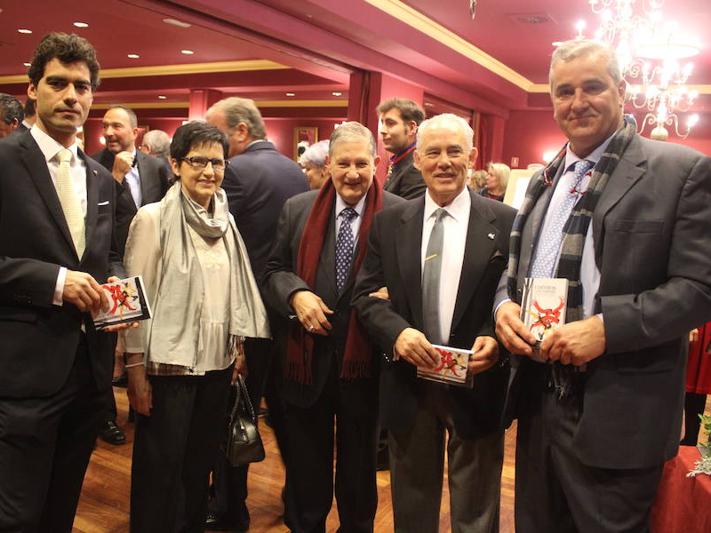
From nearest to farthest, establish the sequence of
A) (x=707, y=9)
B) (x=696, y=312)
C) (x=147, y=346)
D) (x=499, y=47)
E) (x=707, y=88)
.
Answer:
(x=696, y=312), (x=147, y=346), (x=707, y=9), (x=499, y=47), (x=707, y=88)

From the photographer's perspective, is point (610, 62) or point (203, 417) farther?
point (203, 417)

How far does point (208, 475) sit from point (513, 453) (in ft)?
6.82

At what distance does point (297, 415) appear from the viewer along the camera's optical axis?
2175mm

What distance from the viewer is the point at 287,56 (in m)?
6.89

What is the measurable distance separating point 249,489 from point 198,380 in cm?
115

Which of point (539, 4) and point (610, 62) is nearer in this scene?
point (610, 62)

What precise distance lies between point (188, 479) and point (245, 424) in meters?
0.27

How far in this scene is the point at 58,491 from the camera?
1.82 m

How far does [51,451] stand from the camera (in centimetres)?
169

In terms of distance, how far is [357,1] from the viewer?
6.15 metres

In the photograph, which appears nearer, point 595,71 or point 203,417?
point 595,71

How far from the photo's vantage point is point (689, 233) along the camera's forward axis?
141 cm

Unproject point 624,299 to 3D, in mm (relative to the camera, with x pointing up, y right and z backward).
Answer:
(-77, 622, -1420)

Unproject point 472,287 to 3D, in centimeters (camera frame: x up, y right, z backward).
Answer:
(-6, 35, -184)

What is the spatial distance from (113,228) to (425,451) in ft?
4.02

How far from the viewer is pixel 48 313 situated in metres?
1.64

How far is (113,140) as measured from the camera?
3661 mm

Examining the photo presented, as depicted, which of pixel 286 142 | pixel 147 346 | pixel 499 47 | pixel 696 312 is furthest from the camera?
pixel 286 142

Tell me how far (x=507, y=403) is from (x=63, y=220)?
1.33 meters

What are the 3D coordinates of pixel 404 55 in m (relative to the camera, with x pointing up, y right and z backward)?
(2.65, 0.62, -7.63)

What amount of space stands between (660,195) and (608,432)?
0.57 m

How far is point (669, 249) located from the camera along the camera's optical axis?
1.44 m
